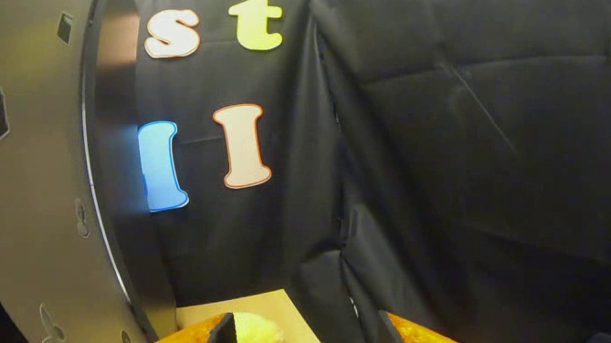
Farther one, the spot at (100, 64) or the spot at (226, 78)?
the spot at (226, 78)
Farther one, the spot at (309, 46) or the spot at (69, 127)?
the spot at (309, 46)
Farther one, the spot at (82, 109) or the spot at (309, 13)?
the spot at (309, 13)
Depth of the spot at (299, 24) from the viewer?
99.3 centimeters
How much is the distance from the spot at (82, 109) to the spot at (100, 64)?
8.2 centimeters
